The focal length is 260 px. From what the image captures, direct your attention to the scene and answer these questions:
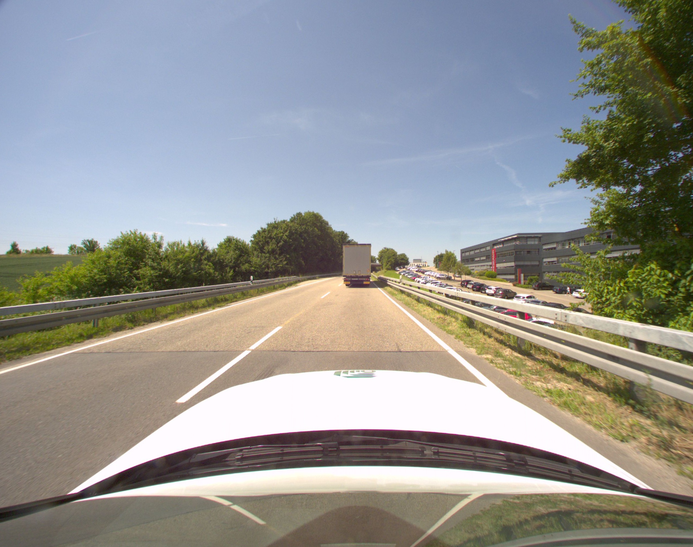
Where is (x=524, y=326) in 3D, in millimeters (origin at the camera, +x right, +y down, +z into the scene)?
(2816, 878, 4206)

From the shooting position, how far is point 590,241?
9012 mm

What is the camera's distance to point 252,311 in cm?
1053

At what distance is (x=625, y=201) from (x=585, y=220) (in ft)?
3.39

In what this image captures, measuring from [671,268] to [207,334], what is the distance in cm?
1130

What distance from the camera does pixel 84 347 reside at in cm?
570

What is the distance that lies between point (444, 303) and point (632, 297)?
4225 mm

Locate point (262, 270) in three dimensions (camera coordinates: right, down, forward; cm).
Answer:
(-1392, -27, 4045)

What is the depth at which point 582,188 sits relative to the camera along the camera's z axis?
728 cm

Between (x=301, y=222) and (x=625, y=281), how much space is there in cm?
5724

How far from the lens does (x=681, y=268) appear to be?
5493mm

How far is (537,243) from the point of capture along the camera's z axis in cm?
7664

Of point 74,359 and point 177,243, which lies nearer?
point 74,359

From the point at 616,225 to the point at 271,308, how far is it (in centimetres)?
1255

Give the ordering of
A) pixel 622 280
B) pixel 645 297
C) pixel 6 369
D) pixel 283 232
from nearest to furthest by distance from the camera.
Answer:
pixel 6 369 → pixel 645 297 → pixel 622 280 → pixel 283 232

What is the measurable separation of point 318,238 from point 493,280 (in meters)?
51.3

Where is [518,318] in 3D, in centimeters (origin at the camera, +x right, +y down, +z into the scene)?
(316, 86, 490)

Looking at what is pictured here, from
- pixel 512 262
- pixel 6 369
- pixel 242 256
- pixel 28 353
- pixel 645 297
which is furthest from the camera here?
pixel 512 262

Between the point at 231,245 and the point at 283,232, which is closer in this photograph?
the point at 231,245

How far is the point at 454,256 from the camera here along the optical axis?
243 feet

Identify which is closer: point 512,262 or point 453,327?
point 453,327

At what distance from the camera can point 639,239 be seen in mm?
7628

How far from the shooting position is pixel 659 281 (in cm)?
635
